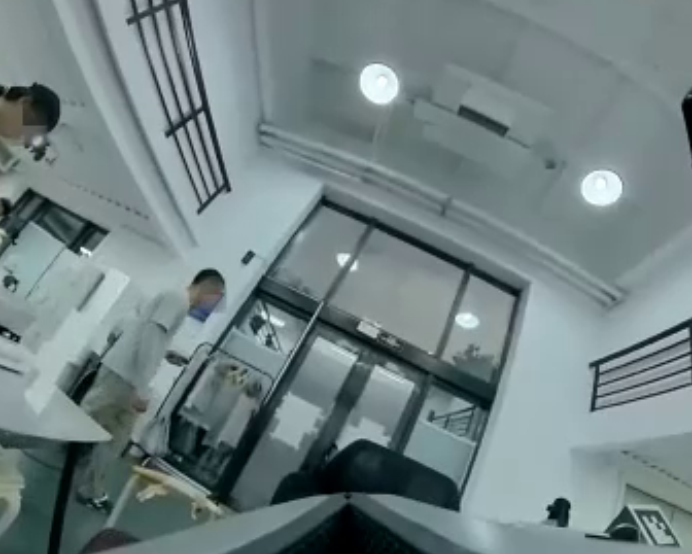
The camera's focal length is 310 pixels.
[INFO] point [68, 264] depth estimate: 3.28 m
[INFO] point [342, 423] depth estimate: 3.35 m
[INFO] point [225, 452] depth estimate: 2.97 m
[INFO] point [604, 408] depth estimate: 2.96 m
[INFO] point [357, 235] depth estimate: 4.86 m
